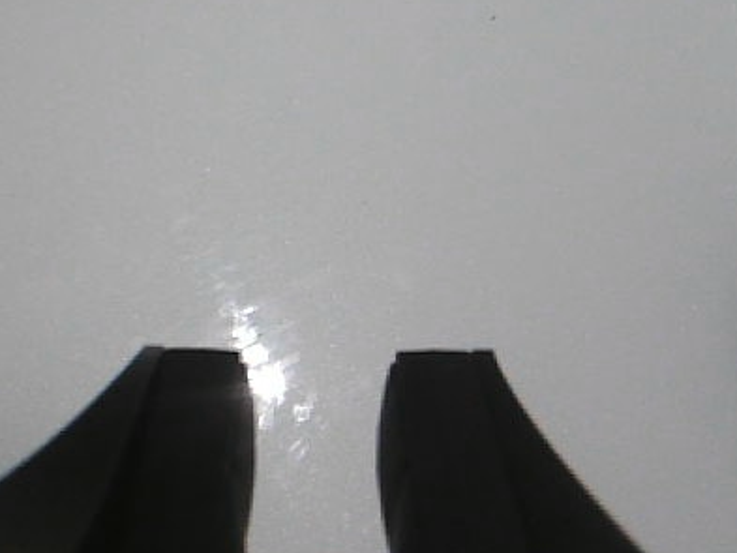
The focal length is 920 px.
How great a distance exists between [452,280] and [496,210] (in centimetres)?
4.8

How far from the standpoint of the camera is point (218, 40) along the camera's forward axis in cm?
54.4

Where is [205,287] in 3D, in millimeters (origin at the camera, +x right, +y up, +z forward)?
(-78, -5, 440)

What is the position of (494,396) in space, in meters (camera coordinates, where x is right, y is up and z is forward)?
(0.014, -0.014, 0.108)

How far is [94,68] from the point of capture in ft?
1.740

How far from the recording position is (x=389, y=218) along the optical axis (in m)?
0.464

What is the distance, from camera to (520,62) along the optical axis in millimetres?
529

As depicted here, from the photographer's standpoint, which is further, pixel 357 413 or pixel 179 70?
pixel 179 70

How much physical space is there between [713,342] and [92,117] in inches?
13.39

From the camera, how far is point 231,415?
0.343 feet

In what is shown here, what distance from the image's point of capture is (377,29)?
21.57 inches

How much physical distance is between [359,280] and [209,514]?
0.355 meters

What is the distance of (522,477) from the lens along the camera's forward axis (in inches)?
3.68

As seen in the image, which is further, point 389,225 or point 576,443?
point 389,225

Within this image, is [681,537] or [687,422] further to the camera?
[687,422]

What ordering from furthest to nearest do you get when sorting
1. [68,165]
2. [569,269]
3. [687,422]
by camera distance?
[68,165] → [569,269] → [687,422]

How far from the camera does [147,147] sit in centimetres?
49.3

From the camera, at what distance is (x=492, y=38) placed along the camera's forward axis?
1.774 feet

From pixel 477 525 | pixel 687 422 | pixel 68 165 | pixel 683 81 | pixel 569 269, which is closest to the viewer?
pixel 477 525

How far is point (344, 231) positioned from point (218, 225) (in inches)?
2.52

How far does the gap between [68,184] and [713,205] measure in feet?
1.083

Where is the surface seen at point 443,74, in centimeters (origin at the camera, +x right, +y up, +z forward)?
(4.3, 11.6, 52.4)
